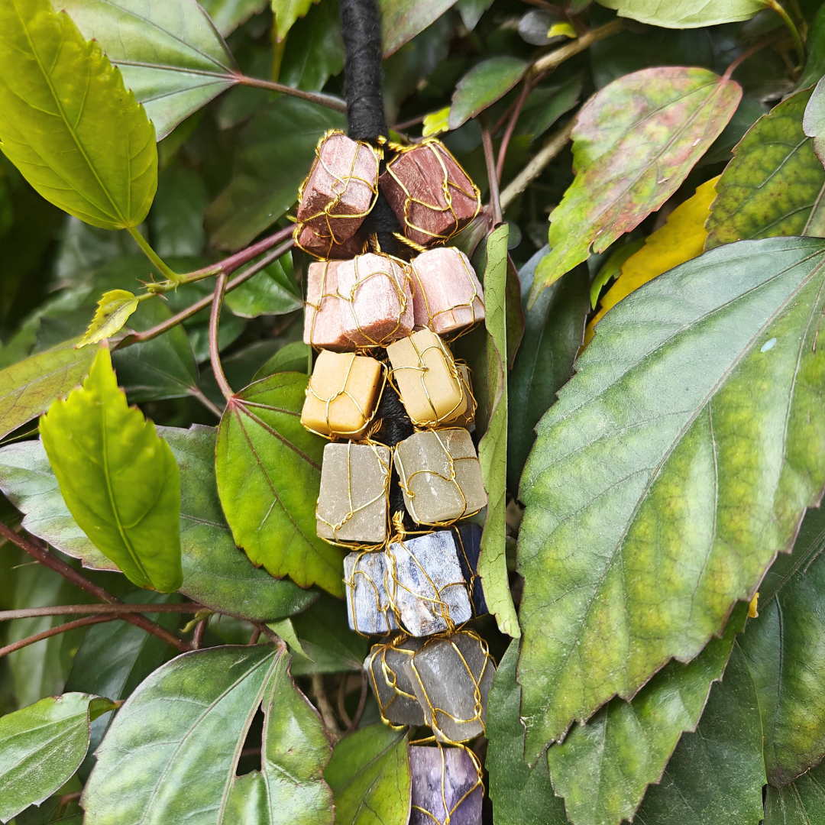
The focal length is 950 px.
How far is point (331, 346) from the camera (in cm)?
19.3
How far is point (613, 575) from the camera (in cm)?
16.6
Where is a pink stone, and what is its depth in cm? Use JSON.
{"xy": [339, 187], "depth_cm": 18.7}
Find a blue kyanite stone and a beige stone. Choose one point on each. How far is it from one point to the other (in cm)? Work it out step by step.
Blue kyanite stone: at (470, 560), depth: about 19.0 cm
Beige stone: at (354, 493), depth: about 18.8 cm
Difference across the image: about 2.7 cm
Depth difference = 19.0 - 18.8 = 0.2 cm
Total distance = sqrt(difference across the image^2 + depth difference^2) = sqrt(2.7^2 + 0.2^2) = 2.7 cm
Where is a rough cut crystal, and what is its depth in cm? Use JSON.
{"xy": [453, 684], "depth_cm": 18.4}
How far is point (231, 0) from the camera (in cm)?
23.9
